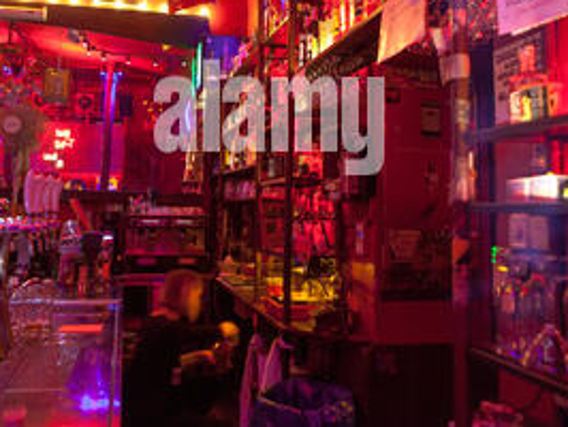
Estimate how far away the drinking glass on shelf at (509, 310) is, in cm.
191.7
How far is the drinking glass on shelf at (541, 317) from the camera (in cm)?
185.8
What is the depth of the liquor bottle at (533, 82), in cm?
195.0
